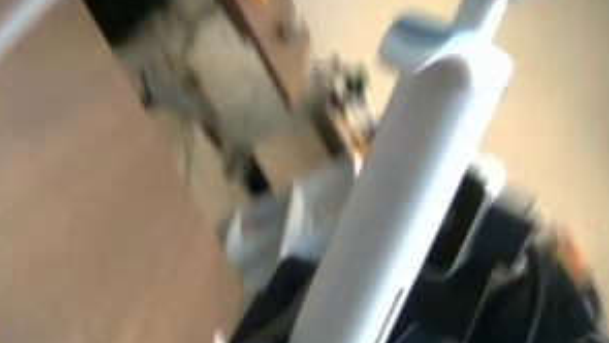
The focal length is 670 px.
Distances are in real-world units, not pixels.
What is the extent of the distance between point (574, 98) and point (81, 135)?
12.071 ft

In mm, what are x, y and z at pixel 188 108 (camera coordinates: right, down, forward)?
(-532, -289, 3029)

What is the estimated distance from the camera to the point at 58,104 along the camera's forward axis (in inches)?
30.24

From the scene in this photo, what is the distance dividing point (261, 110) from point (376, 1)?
3.700ft

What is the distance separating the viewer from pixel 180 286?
880 millimetres

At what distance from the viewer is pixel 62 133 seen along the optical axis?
75.1 cm

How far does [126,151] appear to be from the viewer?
0.89 m

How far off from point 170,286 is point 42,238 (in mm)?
249

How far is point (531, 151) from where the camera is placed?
4.05 m

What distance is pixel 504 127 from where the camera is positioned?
4.03 meters

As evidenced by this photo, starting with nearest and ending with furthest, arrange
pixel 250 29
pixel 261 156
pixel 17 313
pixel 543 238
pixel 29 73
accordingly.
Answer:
1. pixel 543 238
2. pixel 17 313
3. pixel 29 73
4. pixel 250 29
5. pixel 261 156

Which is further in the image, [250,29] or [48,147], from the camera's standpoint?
[250,29]

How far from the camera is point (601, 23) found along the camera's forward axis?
383.7 cm

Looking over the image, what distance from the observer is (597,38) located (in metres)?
3.86

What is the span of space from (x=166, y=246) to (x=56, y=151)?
223 mm

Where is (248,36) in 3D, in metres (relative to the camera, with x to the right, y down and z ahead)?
(-0.169, -0.406, 1.983)

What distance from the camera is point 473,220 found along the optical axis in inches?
10.44

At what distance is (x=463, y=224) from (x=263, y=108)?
9.573 ft

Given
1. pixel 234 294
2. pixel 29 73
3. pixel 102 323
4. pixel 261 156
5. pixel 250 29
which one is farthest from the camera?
pixel 261 156

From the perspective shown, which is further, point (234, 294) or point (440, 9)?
point (440, 9)

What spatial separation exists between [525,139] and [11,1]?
3662 millimetres

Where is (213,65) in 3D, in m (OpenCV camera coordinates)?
(-0.433, -0.504, 3.132)

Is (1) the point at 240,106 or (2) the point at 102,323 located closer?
(2) the point at 102,323
